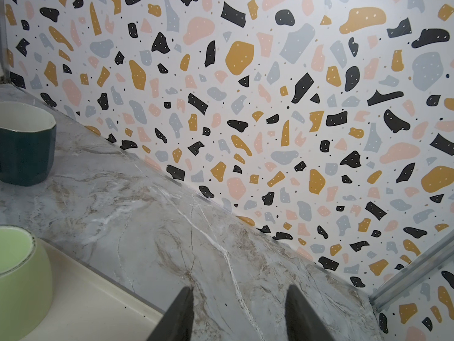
lateral/vertical alignment correction for the dark green mug located at (16, 131)
Give it in centimetres. Round it.
=> left by 32 cm, up by 1 cm
Tell the distance of the fingers tips to the light green mug located at (0, 263). Give it in centimetres. Round it.
=> about 24 cm
If I'm looking through this camera, how far away is the dark green mug located at (16, 131)? Give it in centimetres. Round it.
=> about 30 cm
